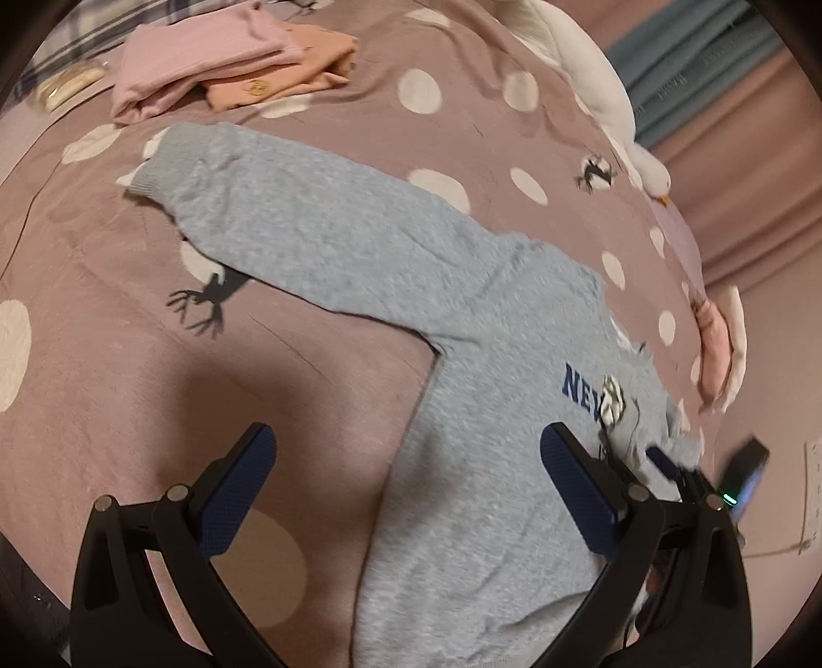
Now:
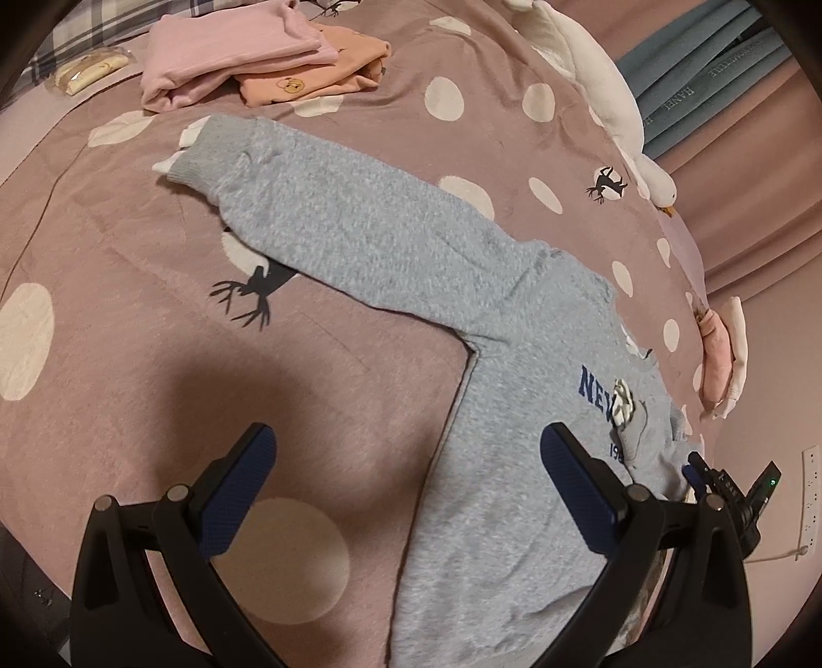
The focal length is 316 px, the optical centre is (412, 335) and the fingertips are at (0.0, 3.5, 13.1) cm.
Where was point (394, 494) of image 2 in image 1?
[351, 503]
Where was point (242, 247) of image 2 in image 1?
[198, 255]
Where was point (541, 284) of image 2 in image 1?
[518, 279]
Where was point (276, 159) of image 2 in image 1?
[235, 164]
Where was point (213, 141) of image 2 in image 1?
[171, 151]
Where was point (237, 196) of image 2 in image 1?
[193, 204]
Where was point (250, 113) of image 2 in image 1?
[214, 119]
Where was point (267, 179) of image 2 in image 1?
[223, 186]
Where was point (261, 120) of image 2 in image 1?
[223, 125]
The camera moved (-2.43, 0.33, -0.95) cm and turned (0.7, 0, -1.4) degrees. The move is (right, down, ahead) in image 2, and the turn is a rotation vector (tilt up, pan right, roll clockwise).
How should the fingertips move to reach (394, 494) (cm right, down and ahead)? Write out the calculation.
Same point in image 1: (351, 503)
Lens distortion: too large to triangulate
Estimated depth ≈ 15.3 cm
Right of the camera ≈ -1.0 cm
Down from the camera ≈ 8.4 cm
From the fingertips = (right, down, depth) - fingertips = (-1.0, 8.4, 15.3) - (0.0, 3.5, 13.1) = (-1.0, 4.9, 2.2) cm
Between the fingers? no
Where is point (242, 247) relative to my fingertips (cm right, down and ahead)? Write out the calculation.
Same point in image 1: (198, 255)
Lens distortion: too large to triangulate
Estimated depth ≈ 15.9 cm
Right of the camera ≈ -9.9 cm
Down from the camera ≈ -5.1 cm
From the fingertips = (right, down, depth) - fingertips = (-9.9, -5.1, 15.9) - (0.0, 3.5, 13.1) = (-9.9, -8.6, 2.8) cm
Between the fingers? no
